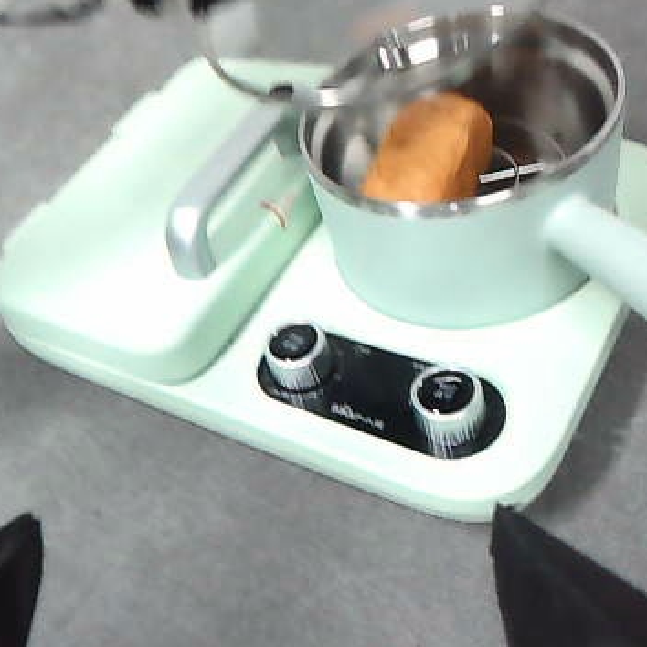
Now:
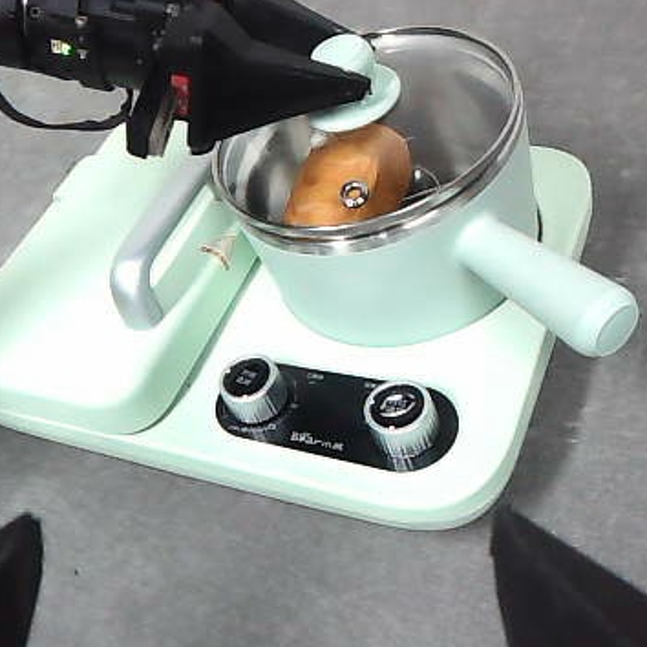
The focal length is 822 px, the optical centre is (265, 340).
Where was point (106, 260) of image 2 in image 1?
[164, 203]
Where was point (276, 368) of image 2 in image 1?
[324, 337]
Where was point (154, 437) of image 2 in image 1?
[191, 390]
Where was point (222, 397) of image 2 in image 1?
[265, 359]
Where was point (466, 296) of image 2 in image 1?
[538, 284]
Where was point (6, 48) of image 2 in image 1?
moved
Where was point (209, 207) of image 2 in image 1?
[272, 161]
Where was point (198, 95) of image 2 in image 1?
moved
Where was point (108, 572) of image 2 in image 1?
[130, 518]
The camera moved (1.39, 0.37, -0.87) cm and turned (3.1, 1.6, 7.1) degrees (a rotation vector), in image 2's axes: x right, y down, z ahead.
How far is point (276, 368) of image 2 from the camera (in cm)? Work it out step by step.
Match in image 1: (324, 337)
Lens distortion: small
With the camera's turn undone = (324, 337) rotated by (-3.1, -1.6, -7.1) degrees = (303, 376)
Parallax in x = 303 - 276 = 27 px
Pixels from centre = 303 - 265 = 38 px
Depth = (focal length * move right - pixels from centre * move ahead) / parallax = (822 * 1.39 - 38 * (-0.87)) / 27 = (1142.58 - (-33.06)) / 27 = 1175.64 / 27 = 43.5 cm
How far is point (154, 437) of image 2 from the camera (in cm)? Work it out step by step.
Match in image 1: (191, 390)
Lens distortion: small
With the camera's turn undone = (191, 390) rotated by (-3.1, -1.6, -7.1) degrees = (177, 445)
Parallax in x = 177 - 154 = 23 px
Pixels from centre = 177 - 265 = -88 px
Depth = (focal length * move right - pixels from centre * move ahead) / parallax = (822 * 1.39 - (-88) * (-0.87)) / 23 = (1142.58 - 76.56) / 23 = 1066.02 / 23 = 46.3 cm
